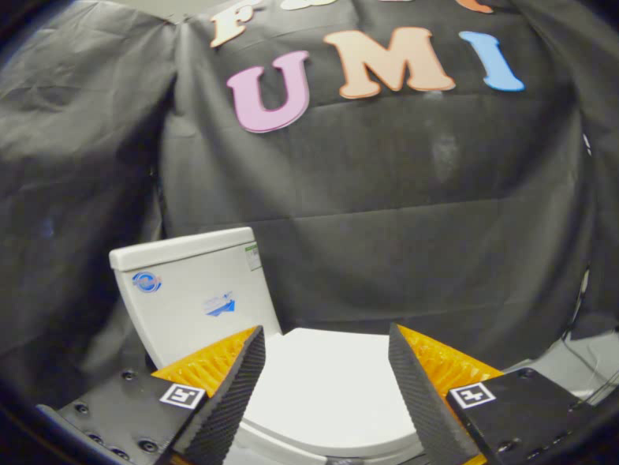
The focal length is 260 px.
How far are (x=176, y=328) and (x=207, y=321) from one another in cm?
7.6

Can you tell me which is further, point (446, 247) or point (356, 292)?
point (356, 292)

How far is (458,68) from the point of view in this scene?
555mm

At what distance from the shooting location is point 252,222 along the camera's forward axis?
2.695 ft

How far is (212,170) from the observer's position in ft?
2.726

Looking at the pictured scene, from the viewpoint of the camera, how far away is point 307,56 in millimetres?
658

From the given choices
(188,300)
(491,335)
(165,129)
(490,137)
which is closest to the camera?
(188,300)

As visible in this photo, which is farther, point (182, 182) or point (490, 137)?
point (182, 182)

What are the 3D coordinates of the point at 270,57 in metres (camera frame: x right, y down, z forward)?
(-0.158, -0.700, 0.698)

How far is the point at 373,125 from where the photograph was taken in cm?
67.6

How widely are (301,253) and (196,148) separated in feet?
1.872

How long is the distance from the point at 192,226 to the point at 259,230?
0.248 meters

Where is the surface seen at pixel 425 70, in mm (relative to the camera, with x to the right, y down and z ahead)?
(336, -567, 576)

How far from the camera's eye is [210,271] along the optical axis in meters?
0.515

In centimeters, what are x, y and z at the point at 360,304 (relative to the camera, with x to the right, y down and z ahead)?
(15.8, 26.1, 77.6)

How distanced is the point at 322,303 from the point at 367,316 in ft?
0.502

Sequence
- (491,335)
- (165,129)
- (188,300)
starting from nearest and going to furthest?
(188,300)
(491,335)
(165,129)

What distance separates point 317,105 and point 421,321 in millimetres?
848

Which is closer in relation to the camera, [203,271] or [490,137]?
[203,271]

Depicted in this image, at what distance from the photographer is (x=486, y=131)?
0.591 metres

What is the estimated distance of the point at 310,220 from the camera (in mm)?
777

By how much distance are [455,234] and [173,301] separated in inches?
29.67

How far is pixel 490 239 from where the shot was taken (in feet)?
2.153
